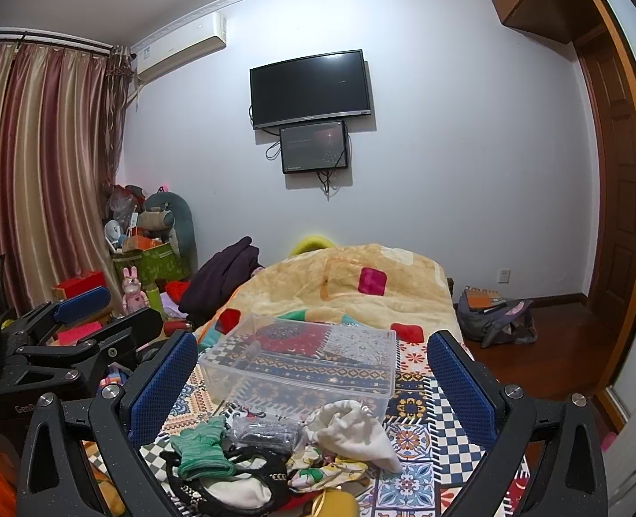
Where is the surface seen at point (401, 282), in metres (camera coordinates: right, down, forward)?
(0.266, 0.077, 0.835)

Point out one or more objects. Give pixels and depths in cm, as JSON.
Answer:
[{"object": "empty box", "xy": [306, 362], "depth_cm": 45.7}]

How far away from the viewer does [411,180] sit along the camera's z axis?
4.946 feet

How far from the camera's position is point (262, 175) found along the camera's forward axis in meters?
1.682

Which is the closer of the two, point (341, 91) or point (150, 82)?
point (341, 91)

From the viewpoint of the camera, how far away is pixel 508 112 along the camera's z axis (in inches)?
48.37

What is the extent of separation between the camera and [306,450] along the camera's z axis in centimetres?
24.2

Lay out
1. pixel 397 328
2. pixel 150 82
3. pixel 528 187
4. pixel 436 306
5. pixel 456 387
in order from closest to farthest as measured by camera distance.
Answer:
pixel 456 387
pixel 397 328
pixel 436 306
pixel 528 187
pixel 150 82

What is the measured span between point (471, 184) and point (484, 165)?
157 millimetres

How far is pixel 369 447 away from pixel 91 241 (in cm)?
206.2

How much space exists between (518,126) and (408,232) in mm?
1065

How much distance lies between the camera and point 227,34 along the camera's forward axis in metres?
1.427

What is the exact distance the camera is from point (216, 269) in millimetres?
1023

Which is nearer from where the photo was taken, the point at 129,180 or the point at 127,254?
the point at 127,254

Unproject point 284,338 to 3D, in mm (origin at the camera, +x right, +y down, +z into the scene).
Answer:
(-59, 144, 473)

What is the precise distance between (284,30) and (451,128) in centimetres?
128.4

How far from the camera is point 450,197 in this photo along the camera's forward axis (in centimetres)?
148.1

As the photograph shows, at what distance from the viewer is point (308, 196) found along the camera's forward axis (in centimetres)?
166.3
